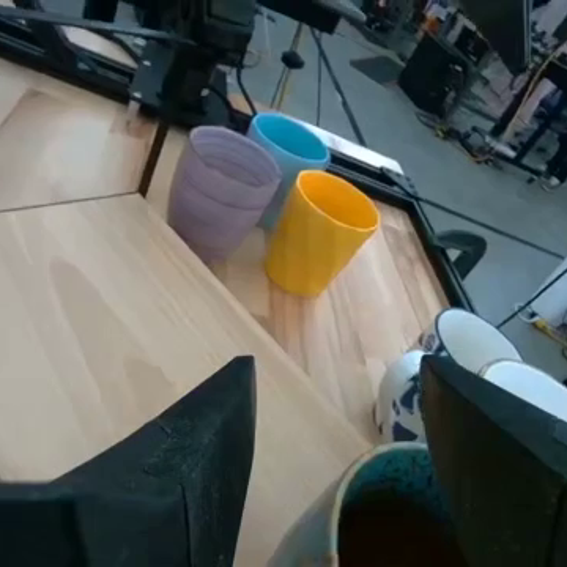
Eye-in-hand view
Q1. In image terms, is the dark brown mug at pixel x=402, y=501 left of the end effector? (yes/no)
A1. no

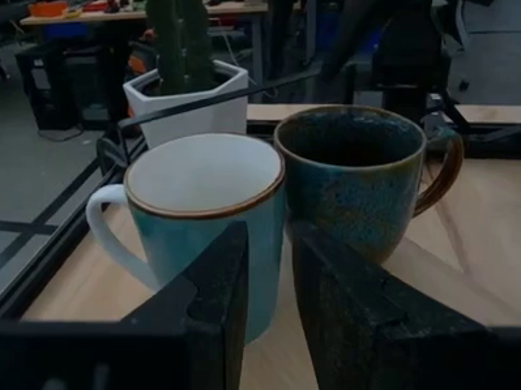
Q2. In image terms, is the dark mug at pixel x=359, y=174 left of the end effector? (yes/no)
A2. no

